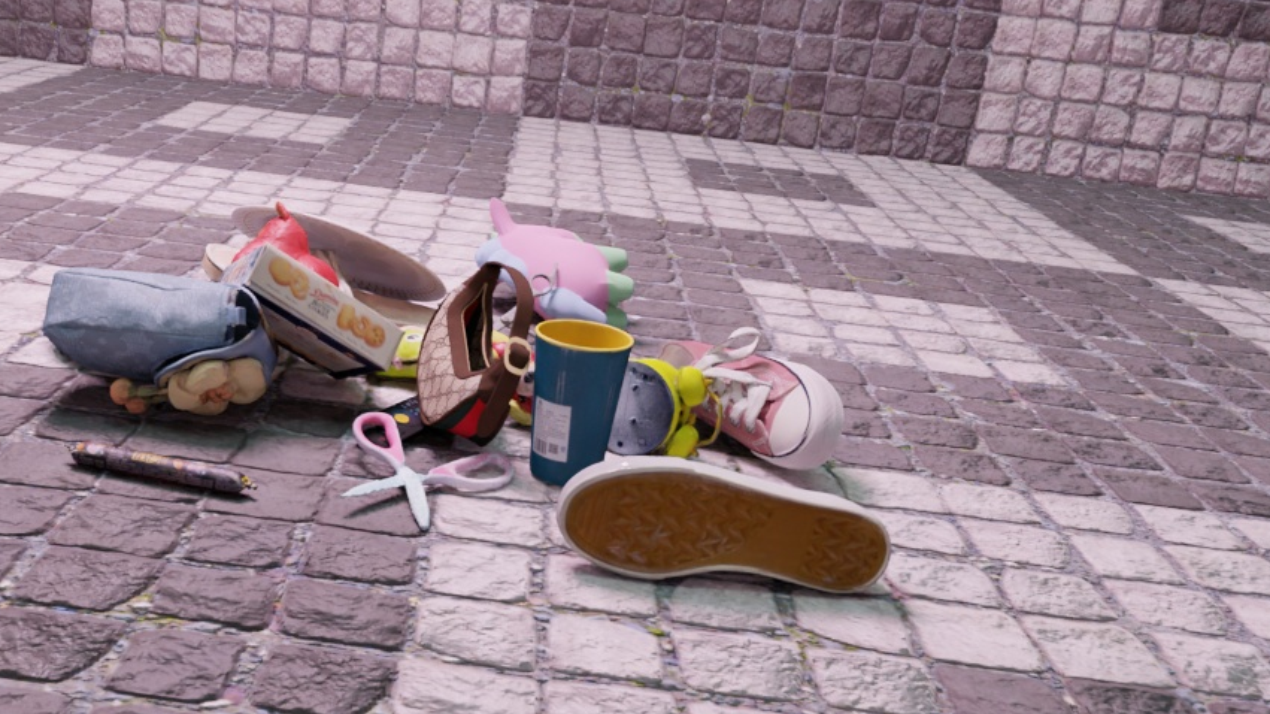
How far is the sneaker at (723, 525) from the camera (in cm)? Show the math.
Edge pixels: (556, 510), (888, 536)
Real span across the line of sight ≈ 23.7 cm
Apparent span = sqrt((888 - 556)^2 + (536 - 510)^2) = 333 px
Focal length ≈ 1370 px
Distance from the camera = focal length * real span / apparent span = 1370 * 23.7 / 333 = 97.5 cm
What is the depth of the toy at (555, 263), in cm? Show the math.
Edge pixels: (474, 256), (627, 318)
Real span across the line of sight ≈ 18.5 cm
Apparent span = sqrt((627 - 474)^2 + (318 - 256)^2) = 165 px
Distance from the camera = focal length * real span / apparent span = 1370 * 18.5 / 165 = 153.6 cm
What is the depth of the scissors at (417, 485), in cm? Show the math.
Edge pixels: (353, 421), (510, 480)
Real span across the line of sight ≈ 13.2 cm
Apparent span = sqrt((510 - 353)^2 + (480 - 421)^2) = 168 px
Distance from the camera = focal length * real span / apparent span = 1370 * 13.2 / 168 = 107.6 cm
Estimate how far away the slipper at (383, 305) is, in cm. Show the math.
Edge pixels: (202, 255), (432, 312)
Real span across the line of sight ≈ 24.2 cm
Apparent span = sqrt((432 - 202)^2 + (312 - 255)^2) = 237 px
Distance from the camera = focal length * real span / apparent span = 1370 * 24.2 / 237 = 139.9 cm
